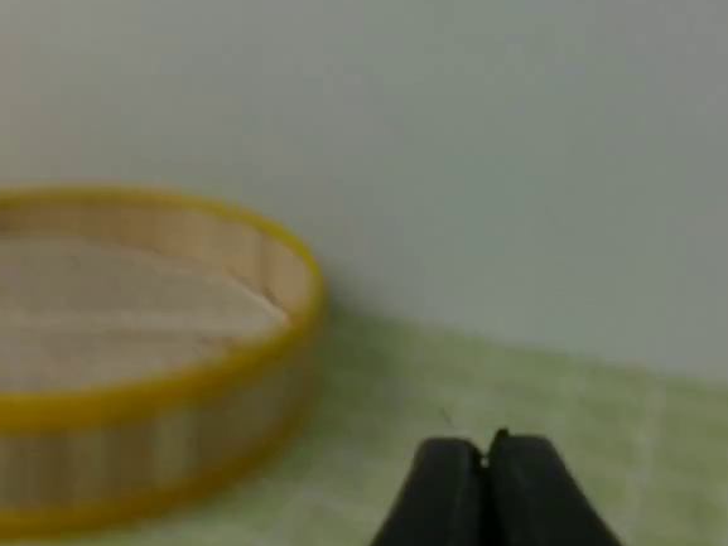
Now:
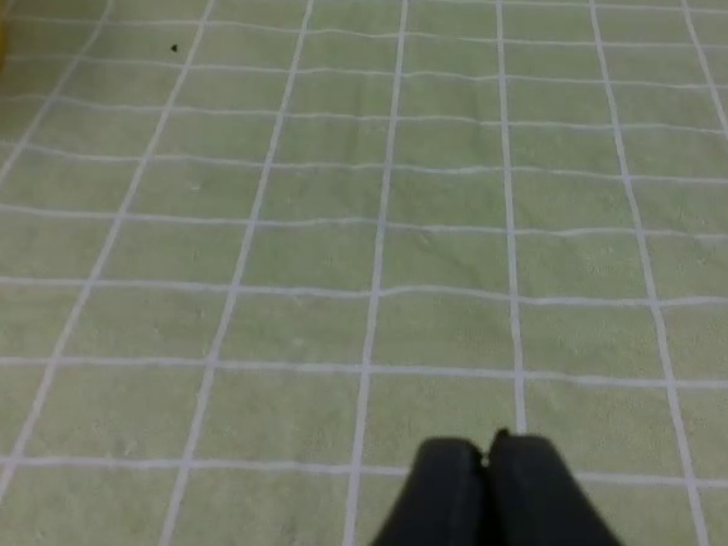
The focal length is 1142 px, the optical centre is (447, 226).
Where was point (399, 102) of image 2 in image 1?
[634, 509]
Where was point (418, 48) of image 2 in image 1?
[658, 454]
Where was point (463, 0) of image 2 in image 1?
[707, 411]
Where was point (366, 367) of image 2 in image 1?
out of view
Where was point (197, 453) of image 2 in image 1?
out of view
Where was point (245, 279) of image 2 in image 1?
out of view
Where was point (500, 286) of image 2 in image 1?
out of view
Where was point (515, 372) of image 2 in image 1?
out of view
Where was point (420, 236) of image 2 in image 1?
out of view
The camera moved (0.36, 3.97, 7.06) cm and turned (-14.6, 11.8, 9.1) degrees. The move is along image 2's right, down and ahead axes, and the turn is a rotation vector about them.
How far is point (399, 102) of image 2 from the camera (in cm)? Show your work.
In image 1: (634, 509)
Lens distortion: small
Corrected for the turn = (634, 509) rotated by (14.6, -11.8, -9.1) degrees = (413, 198)
Shift in y = 198 - 102 = 96 px
Pixels from centre = 198 - 226 = -28 px
Depth = (focal length * move down - pixels from centre * move ahead) / shift = (1142 * 3.97 - (-28) * 7.06) / 96 = (4533.74 - (-197.68)) / 96 = 4731.42 / 96 = 49.3 cm
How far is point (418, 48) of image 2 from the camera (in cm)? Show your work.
In image 1: (658, 454)
Lens distortion: small
Corrected for the turn = (658, 454) rotated by (14.6, -11.8, -9.1) degrees = (428, 142)
Shift in y = 142 - 48 = 94 px
Pixels from centre = 142 - 226 = -84 px
Depth = (focal length * move down - pixels from centre * move ahead) / shift = (1142 * 3.97 - (-84) * 7.06) / 94 = (4533.74 - (-593.04)) / 94 = 5126.78 / 94 = 54.5 cm
